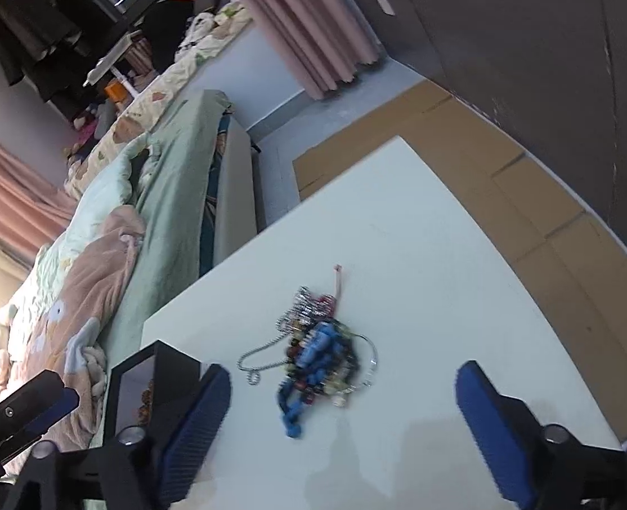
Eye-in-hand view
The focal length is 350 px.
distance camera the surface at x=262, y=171 ~161.4 cm.
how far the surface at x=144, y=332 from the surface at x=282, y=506 ~35.8 cm.
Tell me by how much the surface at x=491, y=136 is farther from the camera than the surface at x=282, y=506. ~68.5 cm.
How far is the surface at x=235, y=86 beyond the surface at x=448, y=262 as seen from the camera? ~138.0 cm.
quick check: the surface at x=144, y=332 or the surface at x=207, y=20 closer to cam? The surface at x=144, y=332.
